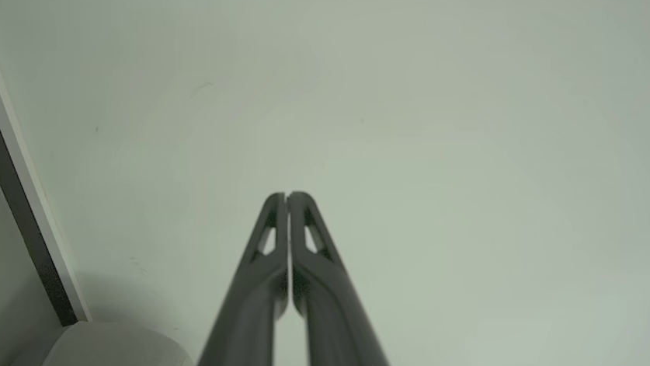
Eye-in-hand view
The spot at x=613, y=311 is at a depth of 33.5 inches.
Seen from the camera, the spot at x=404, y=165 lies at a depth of 25.2 inches.
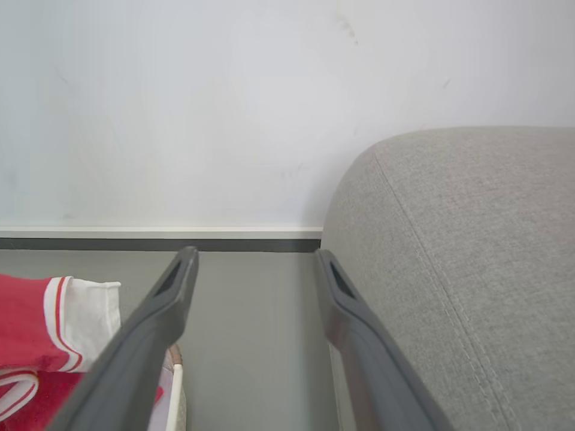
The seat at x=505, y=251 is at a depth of 7.9 inches.
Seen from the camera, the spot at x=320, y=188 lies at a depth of 22.6 inches.
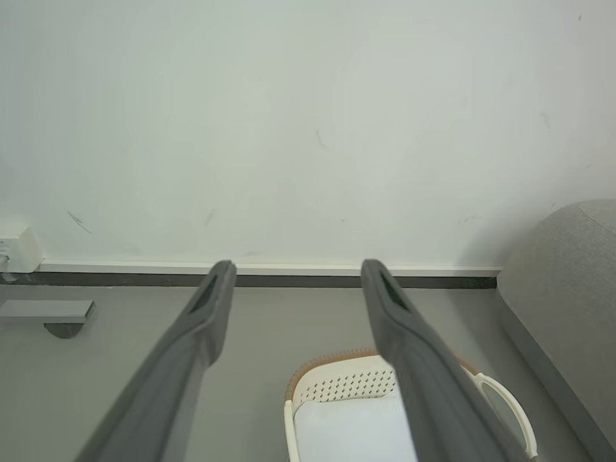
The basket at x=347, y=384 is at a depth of 19.1 inches.
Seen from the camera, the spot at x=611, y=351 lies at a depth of 17.7 inches.
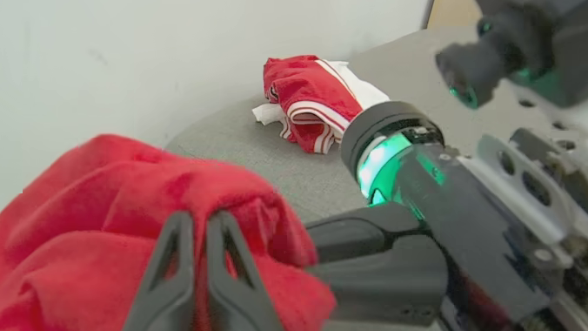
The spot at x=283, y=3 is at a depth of 38.1 inches.
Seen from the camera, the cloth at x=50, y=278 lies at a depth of 3.8 inches.
